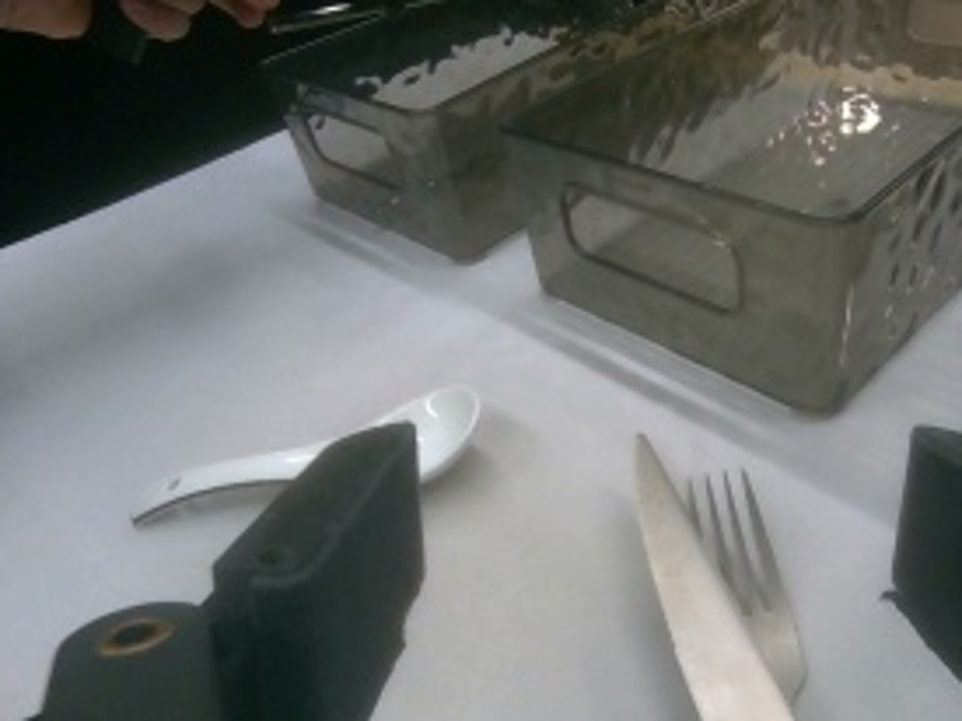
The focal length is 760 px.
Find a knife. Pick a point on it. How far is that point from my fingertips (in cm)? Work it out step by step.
Where the fingertips would meet: pixel (650, 464), depth ~ 11.2 cm
Knife: pixel (743, 708), depth ~ 17.4 cm
Forward = object depth - fingertip depth = 17.4 - 11.2 = 6.2 cm
Right of the fingertips ~ 2.6 cm
Down from the fingertips ~ 6.0 cm
Distance = sqrt(forward**2 + right**2 + down**2) = sqrt(6.2**2 + 2.6**2 + 6.0**2) = 9.0 cm
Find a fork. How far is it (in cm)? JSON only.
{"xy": [753, 575], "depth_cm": 22.0}
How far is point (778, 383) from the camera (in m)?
0.263
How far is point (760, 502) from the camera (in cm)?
24.0
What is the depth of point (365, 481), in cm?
8.2
